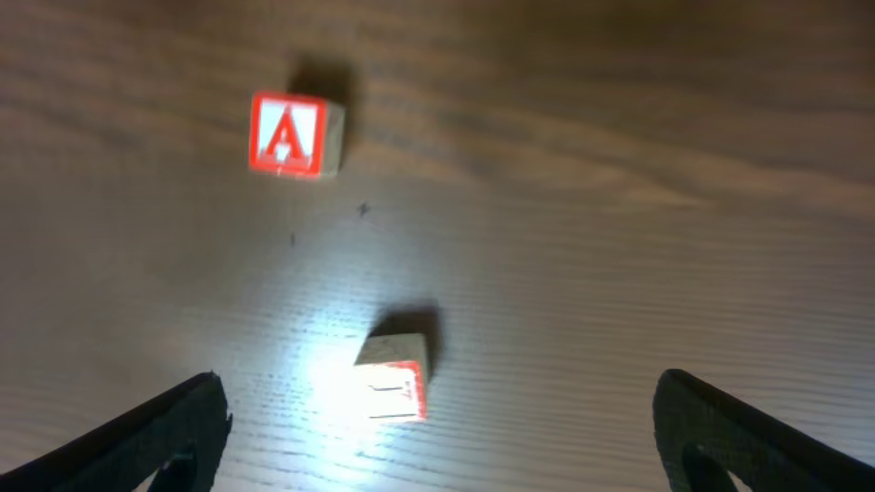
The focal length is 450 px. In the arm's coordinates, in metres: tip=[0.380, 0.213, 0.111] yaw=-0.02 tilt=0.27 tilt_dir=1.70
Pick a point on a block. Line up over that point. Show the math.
Block: at (295, 125)
Going straight down, the gripper lands at: (444, 275)
Error right in the picture ≈ -0.057 m
Error up in the picture ≈ 0.067 m
Picture right, in the arm's axes = (cos(yaw), sin(yaw)) = (cos(-0.02), sin(-0.02)) = (1.000, -0.020)
Picture up, in the arm's axes = (-sin(yaw), cos(yaw)) = (0.020, 1.000)
Move = error right × picture right + error up × picture up = -0.057 × (1.000, -0.020) + 0.067 × (0.020, 1.000) = (-0.056, 0.068) m
Target = tip + move = (0.380, 0.213) + (-0.056, 0.068) = (0.324, 0.281) m
Distance to move = √((-0.056)² + 0.068²) = 0.088 m
Already lined up (within 0.02 m)? 0.088 ≥ 0.02, so no
